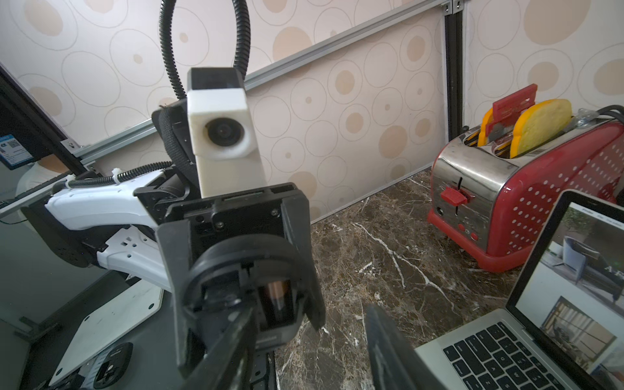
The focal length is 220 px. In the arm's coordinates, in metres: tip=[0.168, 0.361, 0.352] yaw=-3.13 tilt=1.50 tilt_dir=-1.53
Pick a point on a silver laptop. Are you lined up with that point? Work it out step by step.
Silver laptop: at (549, 343)
Spot straight below the gripper: below the picture
Gap right in the picture: about 0.238 m
Gap up in the picture: about 0.105 m
Picture right, in the arm's axes = (cos(yaw), sin(yaw)) = (cos(-3.13), sin(-3.13)) = (-1.000, -0.012)
Picture up, in the arm's axes = (-sin(yaw), cos(yaw)) = (0.012, -1.000)
Move = gap right * picture right + gap up * picture up = 0.238 * (-1.000, -0.012) + 0.105 * (0.012, -1.000) = (-0.237, -0.108) m
Target = tip + move = (0.168, 0.361) + (-0.237, -0.108) = (-0.069, 0.253) m
Length of the move = sqrt((-0.237)^2 + (-0.108)^2) = 0.260 m
Lined up (within 0.02 m)? 0.260 >= 0.02, so no
